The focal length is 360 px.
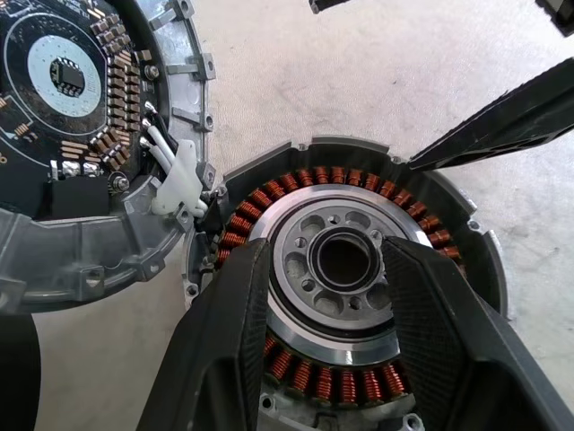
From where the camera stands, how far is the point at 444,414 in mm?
63

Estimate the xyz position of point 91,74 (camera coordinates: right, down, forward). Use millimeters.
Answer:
(-56, -42, 100)

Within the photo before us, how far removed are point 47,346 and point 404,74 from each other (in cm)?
25.1

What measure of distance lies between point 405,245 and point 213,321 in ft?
0.173

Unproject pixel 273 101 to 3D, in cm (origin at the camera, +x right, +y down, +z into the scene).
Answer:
(-0.7, -7.4, 22.3)

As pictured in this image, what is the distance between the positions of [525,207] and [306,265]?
122 millimetres

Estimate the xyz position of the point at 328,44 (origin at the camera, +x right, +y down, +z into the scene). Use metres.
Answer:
(0.032, -0.129, 0.257)

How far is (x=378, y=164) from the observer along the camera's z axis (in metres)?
0.140

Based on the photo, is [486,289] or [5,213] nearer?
[5,213]

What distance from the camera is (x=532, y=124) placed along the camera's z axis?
0.360ft

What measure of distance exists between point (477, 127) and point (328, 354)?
3.46 inches

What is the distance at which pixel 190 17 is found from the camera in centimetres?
12.4

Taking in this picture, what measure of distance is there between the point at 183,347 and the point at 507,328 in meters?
0.058

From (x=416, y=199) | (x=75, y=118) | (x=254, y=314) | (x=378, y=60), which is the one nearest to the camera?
(x=254, y=314)

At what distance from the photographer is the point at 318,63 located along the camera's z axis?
0.245 metres

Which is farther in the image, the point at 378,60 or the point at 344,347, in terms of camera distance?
the point at 378,60

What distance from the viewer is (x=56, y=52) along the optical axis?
91 mm

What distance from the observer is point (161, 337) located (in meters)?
0.144

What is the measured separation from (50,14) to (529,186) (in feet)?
0.698

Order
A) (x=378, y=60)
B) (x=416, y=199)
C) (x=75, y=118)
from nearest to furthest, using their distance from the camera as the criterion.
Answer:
(x=75, y=118) < (x=416, y=199) < (x=378, y=60)

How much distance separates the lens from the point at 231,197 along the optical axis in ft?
0.456

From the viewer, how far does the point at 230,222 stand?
0.133 meters

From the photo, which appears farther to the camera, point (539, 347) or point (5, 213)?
point (539, 347)
